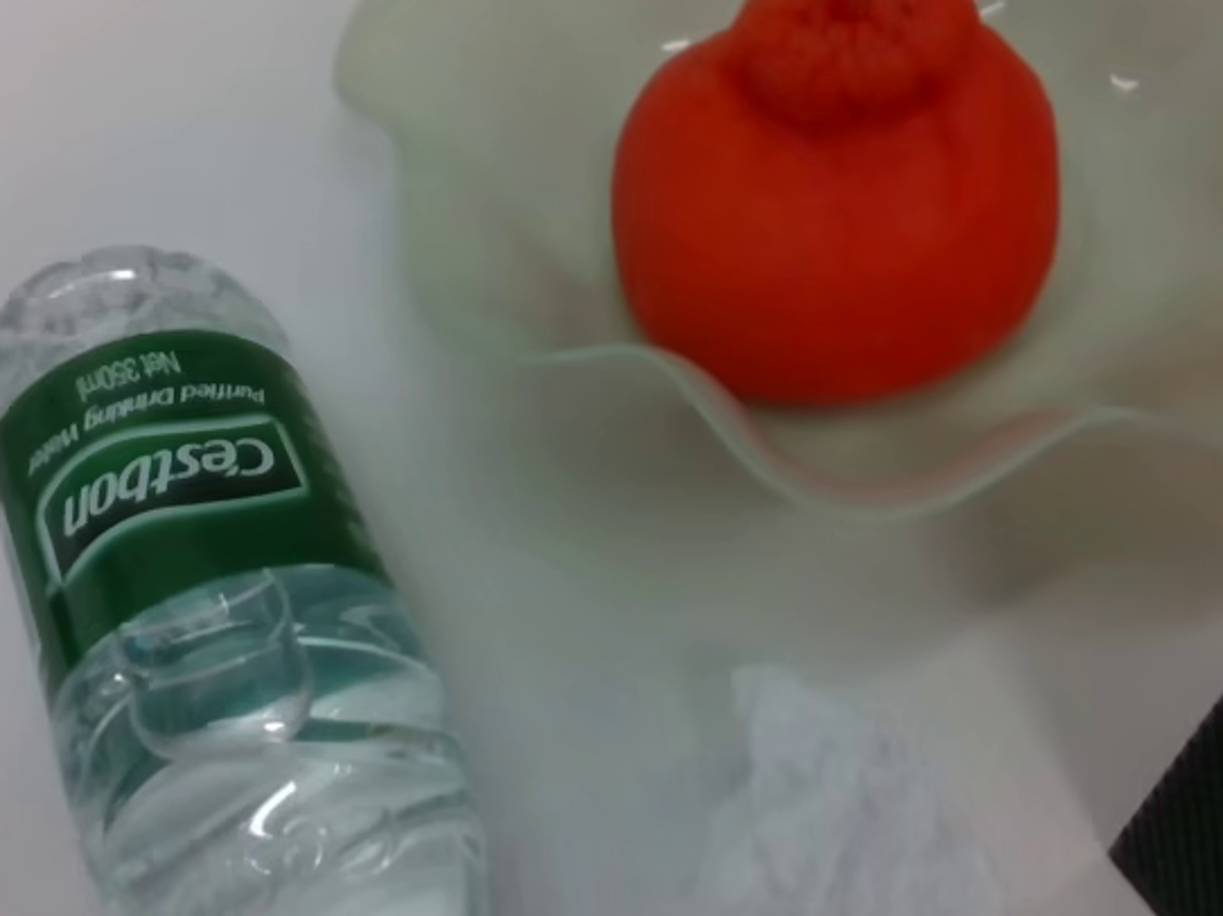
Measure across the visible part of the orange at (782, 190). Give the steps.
Physical span ≈ 8.5 cm
Edges: (612, 190), (1059, 190)
Apparent span = 1059 - 612 = 447 px
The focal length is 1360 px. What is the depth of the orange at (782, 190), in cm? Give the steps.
Depth = focal length * physical span / apparent span = 1360 * 8.5 / 447 = 25.9 cm
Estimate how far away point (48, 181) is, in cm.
34.8
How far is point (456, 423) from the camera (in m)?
0.293
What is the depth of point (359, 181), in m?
0.337
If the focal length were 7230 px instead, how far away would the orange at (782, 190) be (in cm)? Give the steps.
Depth = focal length * physical span / apparent span = 7230 * 8.5 / 447 = 137.5 cm
